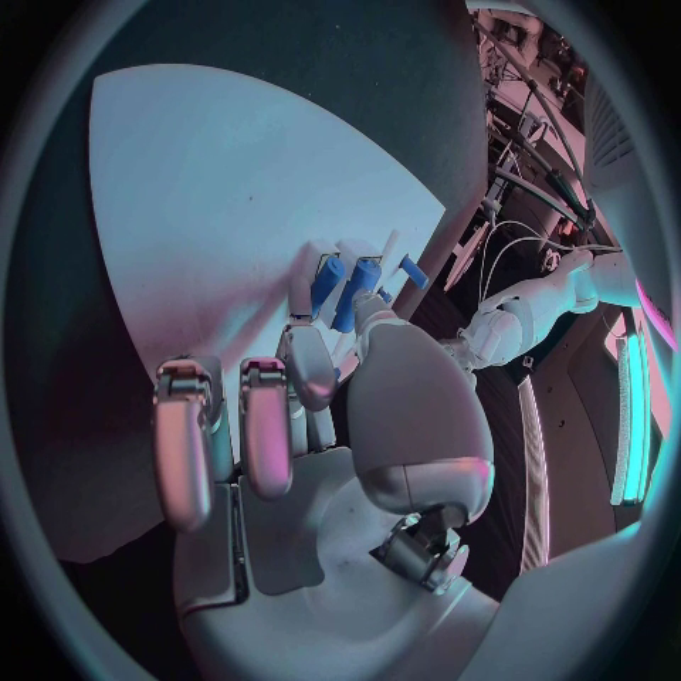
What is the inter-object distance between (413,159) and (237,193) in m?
0.16

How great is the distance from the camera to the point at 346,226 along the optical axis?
0.14 meters

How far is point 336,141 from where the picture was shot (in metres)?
0.08

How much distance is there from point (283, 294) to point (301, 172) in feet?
0.23

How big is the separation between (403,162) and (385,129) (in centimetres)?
4.2

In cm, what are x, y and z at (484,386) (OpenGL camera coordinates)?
(170.5, -43.0, -176.5)

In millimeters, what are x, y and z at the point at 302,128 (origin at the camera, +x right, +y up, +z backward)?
(-16, 81, -69)

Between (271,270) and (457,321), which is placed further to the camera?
(457,321)

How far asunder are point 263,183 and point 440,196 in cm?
27.0

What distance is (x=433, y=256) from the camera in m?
0.40

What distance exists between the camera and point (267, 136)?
0.201 feet

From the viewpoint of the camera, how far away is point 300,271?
5.19 inches

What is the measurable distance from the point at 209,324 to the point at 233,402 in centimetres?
9.0

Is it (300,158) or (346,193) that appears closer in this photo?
(300,158)

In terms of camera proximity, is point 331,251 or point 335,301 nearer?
point 331,251

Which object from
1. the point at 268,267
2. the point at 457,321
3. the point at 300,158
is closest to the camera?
the point at 300,158

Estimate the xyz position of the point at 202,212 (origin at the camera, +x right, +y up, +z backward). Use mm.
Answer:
(-57, 43, -62)

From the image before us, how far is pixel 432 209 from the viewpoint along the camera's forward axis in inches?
9.07

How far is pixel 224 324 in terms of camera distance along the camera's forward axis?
4.27 inches

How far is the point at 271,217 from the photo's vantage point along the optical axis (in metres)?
0.09

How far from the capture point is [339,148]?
0.290 feet

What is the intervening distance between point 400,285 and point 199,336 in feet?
1.05

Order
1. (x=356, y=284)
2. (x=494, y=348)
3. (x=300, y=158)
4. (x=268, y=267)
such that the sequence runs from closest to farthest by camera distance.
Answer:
(x=300, y=158), (x=268, y=267), (x=356, y=284), (x=494, y=348)
